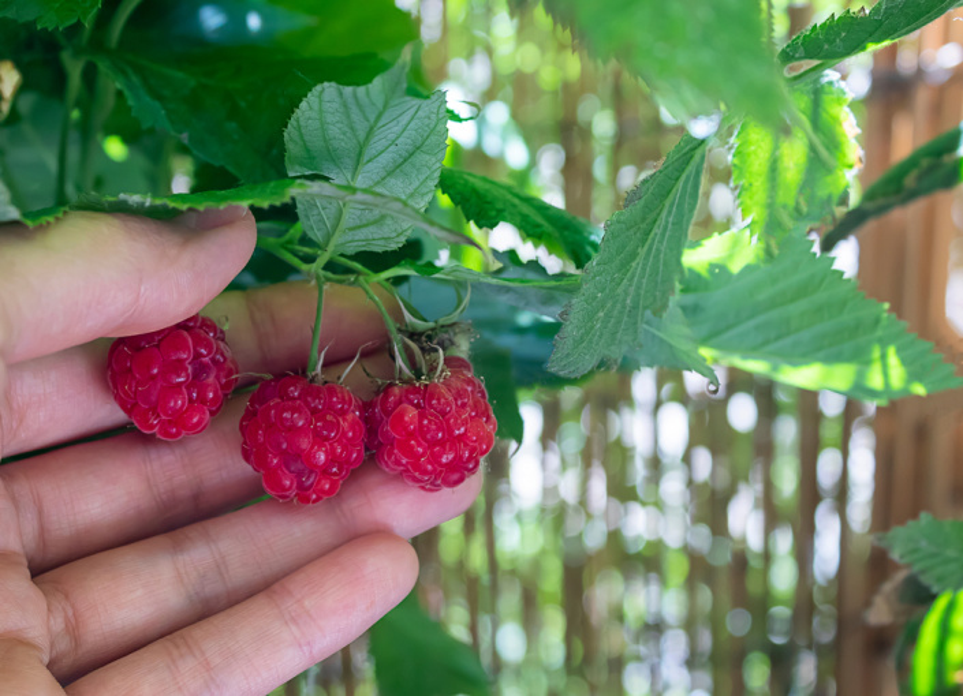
The width across the red raspberry at 432,427 works out to 0.020 m.
From the viewpoint of this photo, the red raspberry at 432,427 is 0.178 m away.
Based on the photo, the length of the green leaf at 252,199 is estimated at 0.060 m.
The distance between the lens and the green leaf at 252,199 is 0.136 m.
